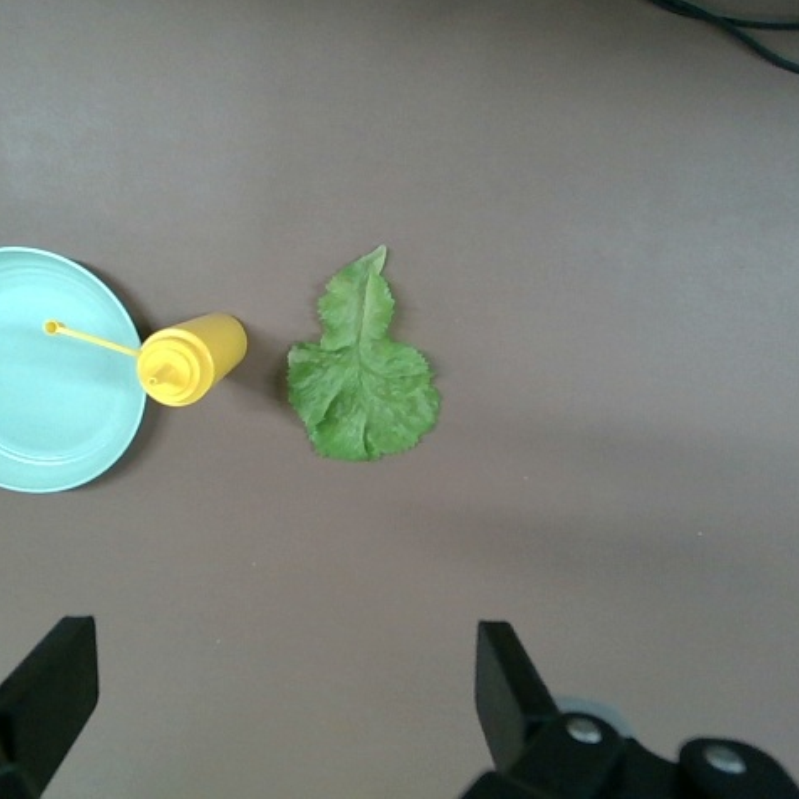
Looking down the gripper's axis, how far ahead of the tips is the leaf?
about 36.0 cm

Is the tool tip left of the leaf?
yes

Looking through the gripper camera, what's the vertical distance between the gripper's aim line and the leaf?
up: 4.0 cm

